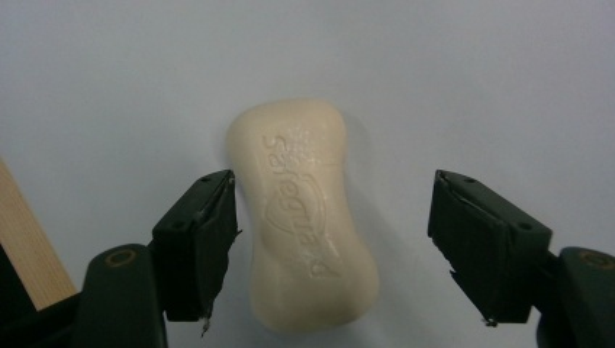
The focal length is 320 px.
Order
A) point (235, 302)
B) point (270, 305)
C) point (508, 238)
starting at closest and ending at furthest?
point (508, 238), point (270, 305), point (235, 302)

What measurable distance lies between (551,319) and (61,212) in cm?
18.4

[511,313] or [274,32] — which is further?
[274,32]

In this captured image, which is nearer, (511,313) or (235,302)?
(511,313)

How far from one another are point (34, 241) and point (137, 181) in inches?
2.04

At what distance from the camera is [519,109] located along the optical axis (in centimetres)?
15.5

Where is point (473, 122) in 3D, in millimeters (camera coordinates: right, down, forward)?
(82, -26, 153)

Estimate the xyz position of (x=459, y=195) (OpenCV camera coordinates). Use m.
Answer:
(0.043, 0.006, 0.088)

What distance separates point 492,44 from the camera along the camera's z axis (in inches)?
6.28

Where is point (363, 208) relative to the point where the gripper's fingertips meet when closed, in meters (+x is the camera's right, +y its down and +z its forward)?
(0.018, 0.007, 0.034)

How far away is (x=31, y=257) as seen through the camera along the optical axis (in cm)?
14.1

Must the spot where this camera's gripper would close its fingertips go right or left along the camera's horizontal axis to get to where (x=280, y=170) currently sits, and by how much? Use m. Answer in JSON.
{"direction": "left", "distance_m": 0.018}

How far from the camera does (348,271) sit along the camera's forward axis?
0.366ft

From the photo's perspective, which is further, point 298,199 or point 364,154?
point 364,154

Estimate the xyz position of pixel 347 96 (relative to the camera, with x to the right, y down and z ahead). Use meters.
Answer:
(0.020, -0.039, 0.155)

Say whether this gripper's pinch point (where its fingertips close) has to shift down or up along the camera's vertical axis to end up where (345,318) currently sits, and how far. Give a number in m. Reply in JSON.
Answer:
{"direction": "down", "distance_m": 0.044}

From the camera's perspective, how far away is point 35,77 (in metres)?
0.157

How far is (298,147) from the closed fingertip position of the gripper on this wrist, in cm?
2.2

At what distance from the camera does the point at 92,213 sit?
14.6 cm

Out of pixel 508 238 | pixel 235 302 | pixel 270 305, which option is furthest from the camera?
pixel 235 302

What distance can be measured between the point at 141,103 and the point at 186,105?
2.2 cm

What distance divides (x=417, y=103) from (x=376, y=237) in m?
0.068

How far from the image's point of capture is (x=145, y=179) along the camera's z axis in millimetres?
148

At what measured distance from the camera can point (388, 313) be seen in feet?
0.459

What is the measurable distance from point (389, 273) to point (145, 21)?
0.174 meters

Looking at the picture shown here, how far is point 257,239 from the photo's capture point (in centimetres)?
11.8

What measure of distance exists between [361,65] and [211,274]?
0.124 meters
